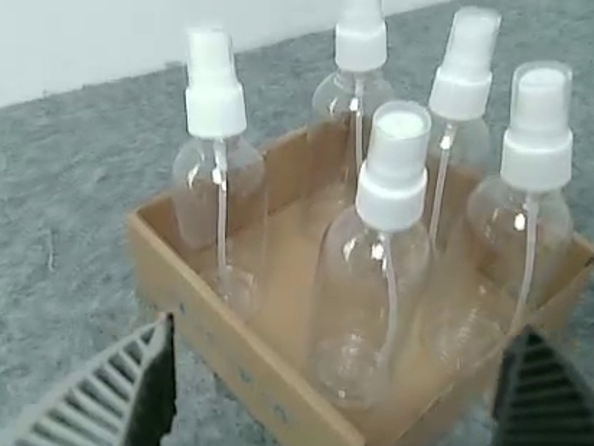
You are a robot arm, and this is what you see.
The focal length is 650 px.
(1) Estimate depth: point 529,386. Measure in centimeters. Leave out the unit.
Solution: 9.9
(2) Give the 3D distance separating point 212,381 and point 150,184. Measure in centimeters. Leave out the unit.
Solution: 17.2
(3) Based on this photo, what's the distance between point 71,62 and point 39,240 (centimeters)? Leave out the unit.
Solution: 20.8
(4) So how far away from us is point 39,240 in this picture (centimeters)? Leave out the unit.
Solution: 39.3
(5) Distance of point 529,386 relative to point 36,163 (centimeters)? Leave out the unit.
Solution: 40.6
